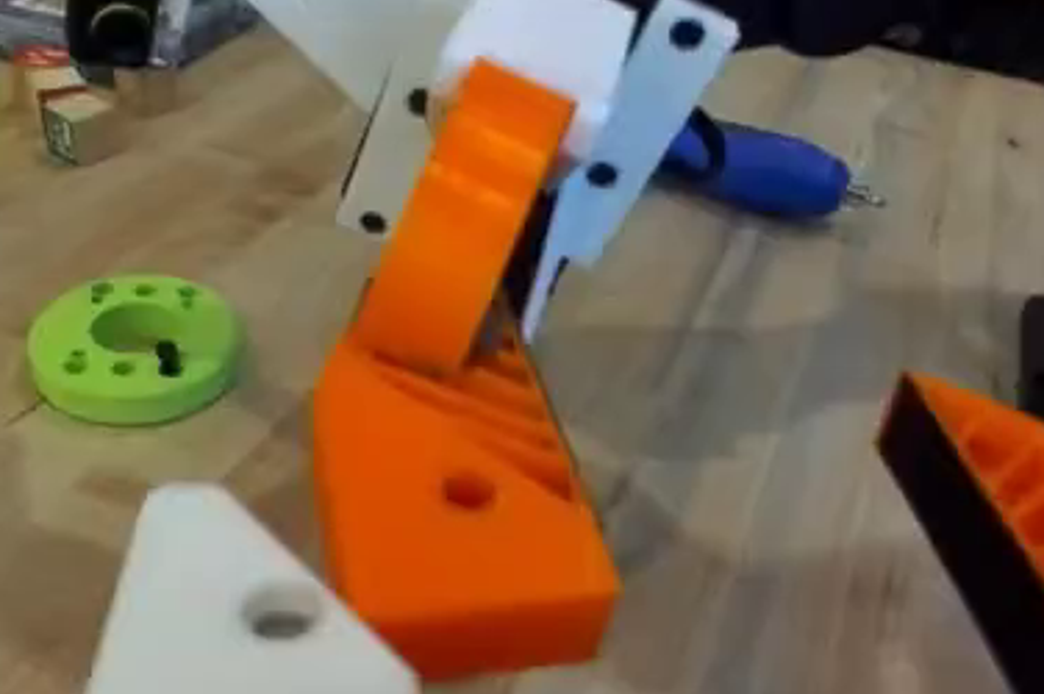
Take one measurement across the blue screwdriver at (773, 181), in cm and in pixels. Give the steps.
Real span ≈ 4.5 cm
Edges: (764, 215), (785, 137)
Span in pixels = sqrt((785 - 764)^2 + (215 - 137)^2) = 81 px
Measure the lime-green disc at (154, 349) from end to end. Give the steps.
Real span ≈ 8.6 cm
Edges: (29, 349), (237, 349)
Span in pixels = 237 - 29 = 208 px
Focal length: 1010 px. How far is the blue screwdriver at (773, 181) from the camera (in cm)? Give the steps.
Depth = focal length * real span / span in pixels = 1010 * 4.5 / 81 = 56.1 cm
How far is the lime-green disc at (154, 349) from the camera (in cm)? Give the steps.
Depth = focal length * real span / span in pixels = 1010 * 8.6 / 208 = 41.8 cm
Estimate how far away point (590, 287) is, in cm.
52.9
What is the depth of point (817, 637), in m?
0.358
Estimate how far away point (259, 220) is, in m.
0.555
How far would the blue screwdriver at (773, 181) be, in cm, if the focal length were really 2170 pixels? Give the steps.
Depth = focal length * real span / span in pixels = 2170 * 4.5 / 81 = 120.6 cm
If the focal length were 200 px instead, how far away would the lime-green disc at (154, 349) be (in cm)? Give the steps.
Depth = focal length * real span / span in pixels = 200 * 8.6 / 208 = 8.3 cm
